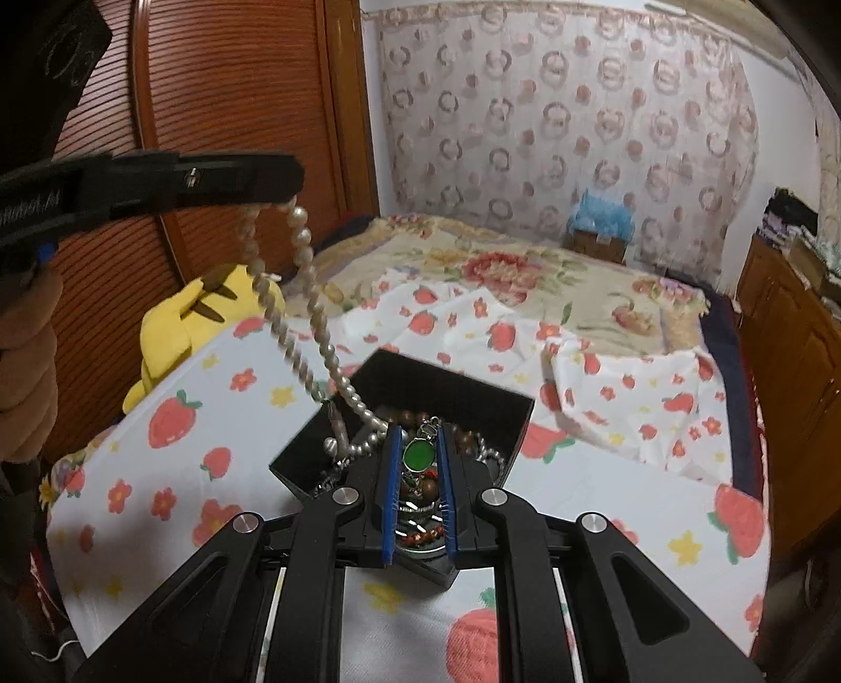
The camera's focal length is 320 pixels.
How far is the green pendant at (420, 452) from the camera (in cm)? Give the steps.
Actual size ~ 1.4 cm
Opposite edges: (408, 469), (429, 442)
Size in the image = sqrt((429 - 408)**2 + (469 - 442)**2) = 34 px
Depth = focal length * actual size / size in the image = 320 * 1.4 / 34 = 13.2 cm
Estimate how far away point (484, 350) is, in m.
0.718
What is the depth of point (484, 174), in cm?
173.3
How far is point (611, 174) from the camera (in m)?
1.359
